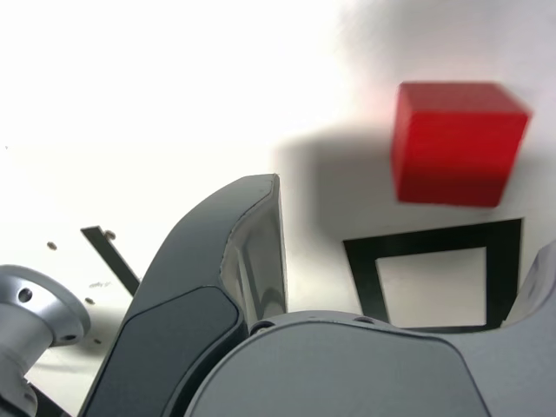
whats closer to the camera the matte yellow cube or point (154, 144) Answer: Not found.
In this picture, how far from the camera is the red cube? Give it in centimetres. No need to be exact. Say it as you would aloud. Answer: Twelve centimetres.
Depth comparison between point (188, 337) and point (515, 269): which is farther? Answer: Point (515, 269).
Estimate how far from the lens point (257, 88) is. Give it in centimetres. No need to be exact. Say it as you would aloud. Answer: Seventeen centimetres.
